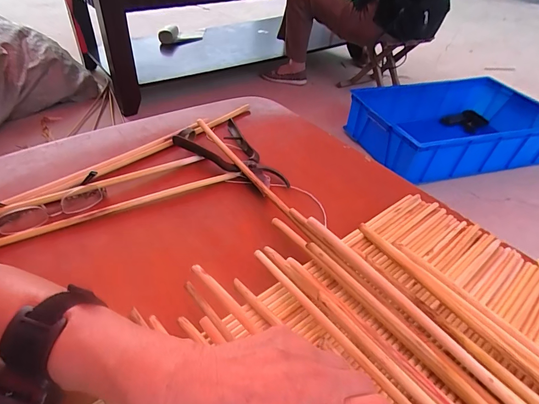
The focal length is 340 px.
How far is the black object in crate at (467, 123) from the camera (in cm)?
145.2
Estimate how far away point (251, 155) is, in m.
0.503
